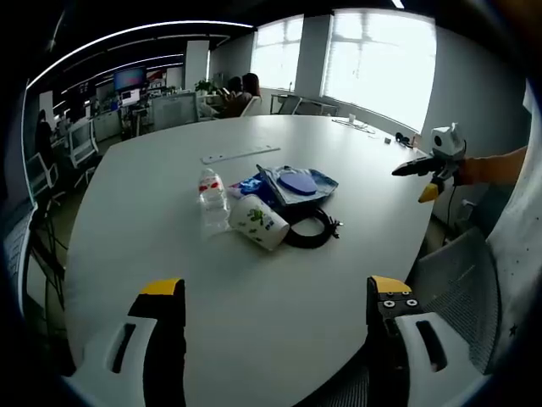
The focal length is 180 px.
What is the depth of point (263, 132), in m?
0.826
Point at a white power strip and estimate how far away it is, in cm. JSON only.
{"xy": [262, 148], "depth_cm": 64.7}
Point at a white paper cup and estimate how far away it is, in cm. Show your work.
Position in the image: (252, 218)
Endpoints: (236, 205), (282, 240)
Size in the image = √((282 − 236)² + (240 − 205)²) = 58 px
Actual size ≈ 9.1 cm
Depth = focal length × actual size ÷ size in the image = 180 × 9.1 ÷ 58 = 28.2 cm
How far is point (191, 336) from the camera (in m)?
0.159
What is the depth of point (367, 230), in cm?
35.3
